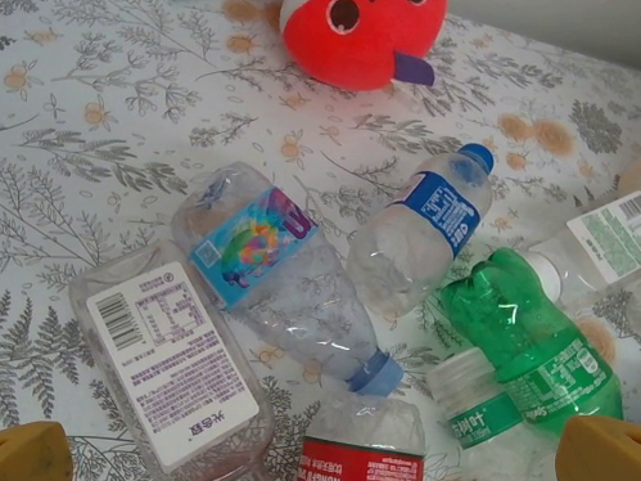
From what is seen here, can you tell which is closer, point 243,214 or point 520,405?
point 243,214

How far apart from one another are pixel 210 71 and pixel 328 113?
98mm

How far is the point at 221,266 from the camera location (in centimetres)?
27.6

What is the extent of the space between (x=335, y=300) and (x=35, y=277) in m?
0.176

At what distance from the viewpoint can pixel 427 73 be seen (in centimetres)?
37.4

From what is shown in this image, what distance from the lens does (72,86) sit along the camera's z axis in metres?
0.352

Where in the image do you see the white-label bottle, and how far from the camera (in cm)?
(174,385), 24.6 cm

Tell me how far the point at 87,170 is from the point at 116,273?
0.101 meters

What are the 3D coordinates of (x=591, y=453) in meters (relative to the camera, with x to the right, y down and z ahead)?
(0.045, 0.035, 0.084)

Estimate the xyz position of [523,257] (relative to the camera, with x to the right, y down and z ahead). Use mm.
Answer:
(133, 12, 337)

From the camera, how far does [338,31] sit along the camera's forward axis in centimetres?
35.4

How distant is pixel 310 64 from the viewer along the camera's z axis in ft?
1.241

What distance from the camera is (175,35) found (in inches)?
15.69

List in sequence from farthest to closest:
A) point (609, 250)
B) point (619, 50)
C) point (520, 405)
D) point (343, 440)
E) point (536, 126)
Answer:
point (619, 50), point (536, 126), point (609, 250), point (520, 405), point (343, 440)

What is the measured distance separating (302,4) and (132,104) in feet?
0.457

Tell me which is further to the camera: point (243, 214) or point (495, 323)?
point (495, 323)

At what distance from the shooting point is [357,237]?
31.2 cm

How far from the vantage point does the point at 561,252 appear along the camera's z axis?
0.367m
